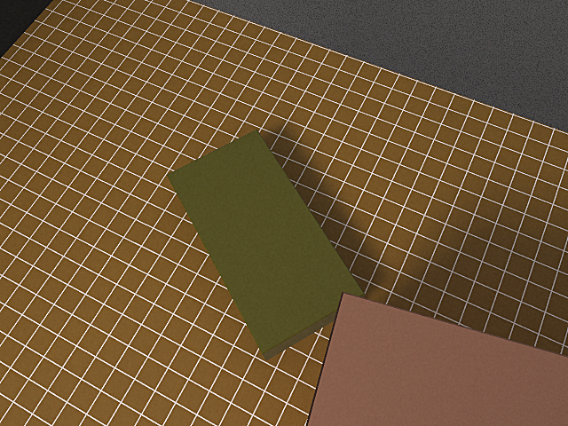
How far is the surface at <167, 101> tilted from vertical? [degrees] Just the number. 90
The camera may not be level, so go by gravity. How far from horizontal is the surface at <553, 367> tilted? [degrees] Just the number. 0
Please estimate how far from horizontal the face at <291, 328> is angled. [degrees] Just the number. 1
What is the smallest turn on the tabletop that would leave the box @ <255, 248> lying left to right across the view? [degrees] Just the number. 60
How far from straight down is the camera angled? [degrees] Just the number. 24
